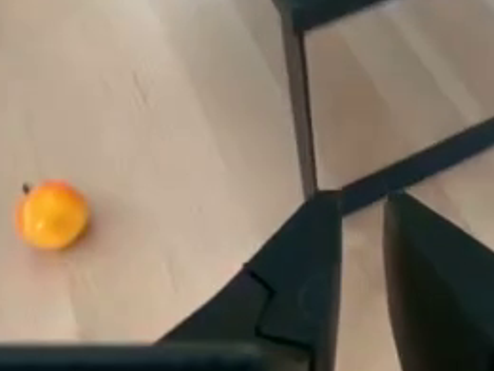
Operator: Please report the distance between the lens and the orange-yellow fruit at (52, 212). Measure in millimeters. Digits only.
Robot: 289
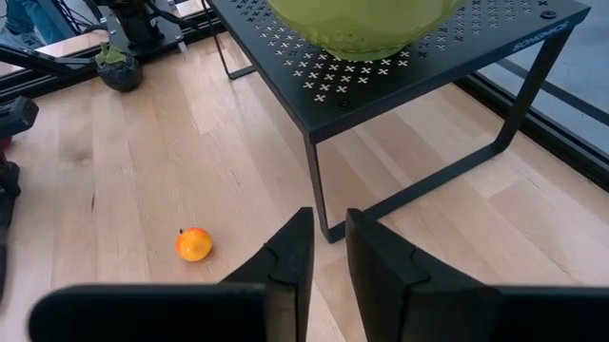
Operator: Please report the distance between the lens and the orange-yellow fruit. Measure in millimeters. Digits only.
Robot: 287
